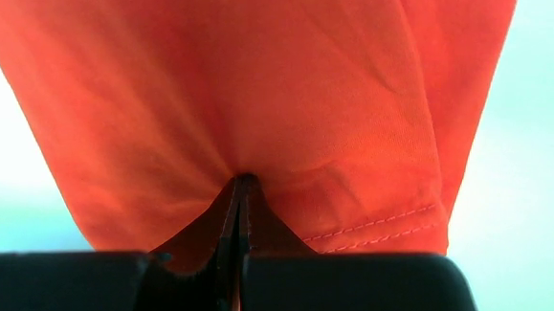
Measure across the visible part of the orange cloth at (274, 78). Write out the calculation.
Real size ≈ 16.9 cm
Edge pixels: (8, 78), (490, 78)
Apparent size = 490 - 8 = 482 px
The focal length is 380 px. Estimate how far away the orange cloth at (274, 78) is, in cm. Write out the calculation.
Depth = focal length · real size / apparent size = 380 · 16.9 / 482 = 13.3 cm
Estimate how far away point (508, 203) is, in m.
0.144
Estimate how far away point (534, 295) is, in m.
0.165
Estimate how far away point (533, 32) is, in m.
0.112
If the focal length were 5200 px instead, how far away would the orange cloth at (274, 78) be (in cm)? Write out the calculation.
Depth = focal length · real size / apparent size = 5200 · 16.9 / 482 = 182.3 cm
